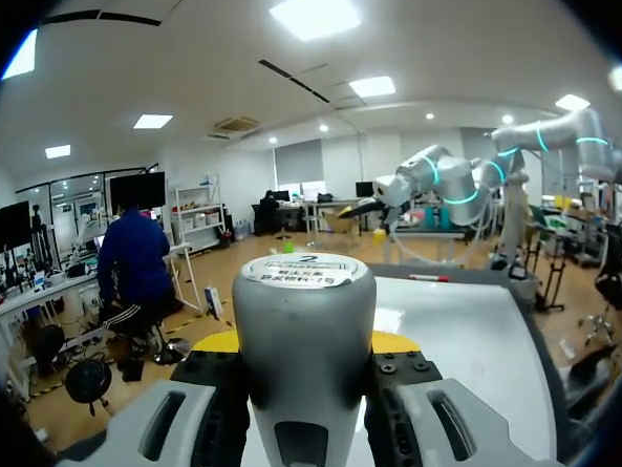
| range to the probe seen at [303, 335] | 2.6in |
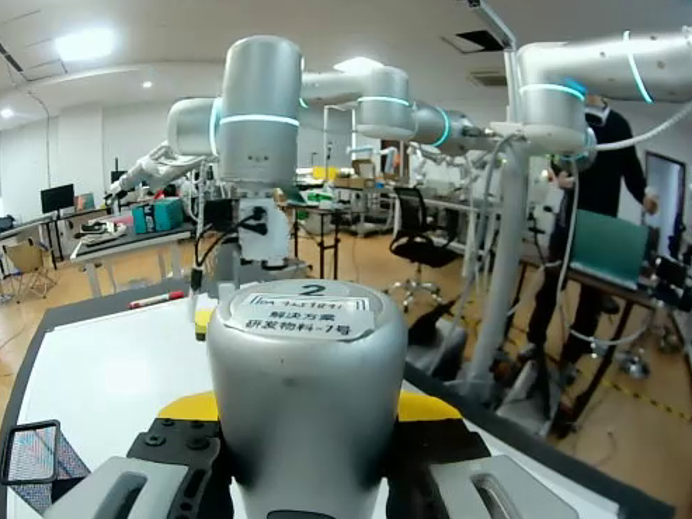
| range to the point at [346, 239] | 169.7in |
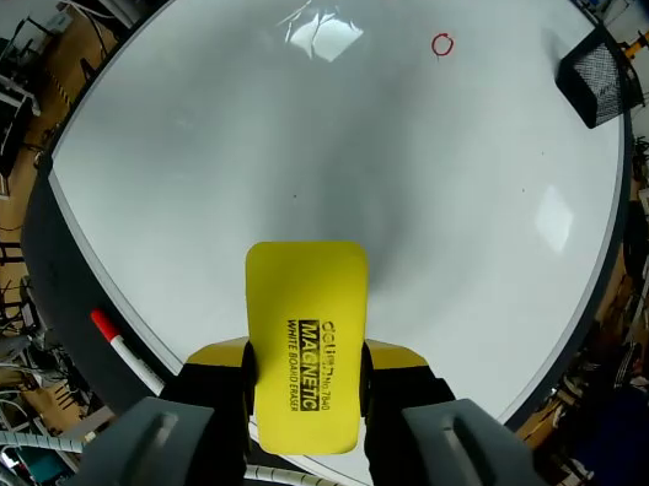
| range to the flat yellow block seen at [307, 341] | 3.7in |
